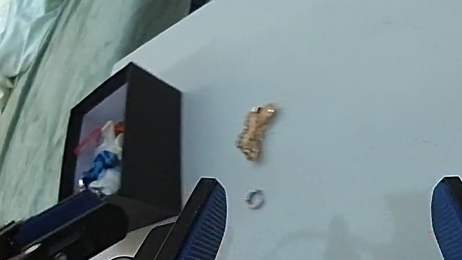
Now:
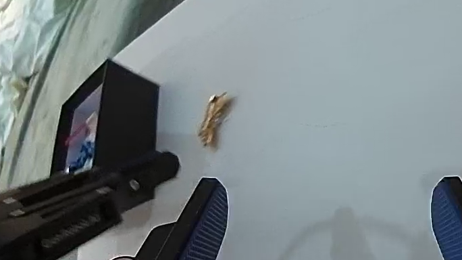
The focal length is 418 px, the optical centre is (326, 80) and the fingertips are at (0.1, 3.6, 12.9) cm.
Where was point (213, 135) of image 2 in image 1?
[259, 148]
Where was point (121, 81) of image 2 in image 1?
[146, 86]
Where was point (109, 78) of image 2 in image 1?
[133, 82]
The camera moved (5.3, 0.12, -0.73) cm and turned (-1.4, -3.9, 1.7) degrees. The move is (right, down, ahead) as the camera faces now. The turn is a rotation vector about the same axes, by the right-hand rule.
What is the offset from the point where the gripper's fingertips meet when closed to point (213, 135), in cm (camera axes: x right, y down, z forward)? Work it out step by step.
Match in image 1: (259, 148)
Lens distortion: small
Without the rotation = (259, 148) rotated by (1.4, 3.9, -1.7) degrees = (290, 139)
Parallax in x = 290 - 213 = 77 px
Pixels from centre = 290 - 326 = -36 px
Depth = (focal length * move right - pixels from centre * move ahead) / parallax = (418 * 5.3 - (-36) * (-0.73)) / 77 = (2215.4 - 26.28) / 77 = 2189.12 / 77 = 28.4 cm
Right of the camera: about -7.9 cm
Down from the camera: about 3.9 cm
Offset = (right, down, depth) - fingertips = (-7.9, 3.9, 28.4) - (0.1, 3.6, 12.9) = (-8.0, 0.3, 15.5) cm
Between the fingers? no
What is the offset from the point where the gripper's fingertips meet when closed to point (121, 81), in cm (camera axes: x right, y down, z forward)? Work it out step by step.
Match in image 1: (146, 86)
Lens distortion: too large to triangulate
Estimated depth: about 32.9 cm
Right of the camera: about -17.6 cm
Down from the camera: about 0.1 cm
Offset = (right, down, depth) - fingertips = (-17.6, 0.1, 32.9) - (0.1, 3.6, 12.9) = (-17.7, -3.5, 20.0) cm
Between the fingers? no
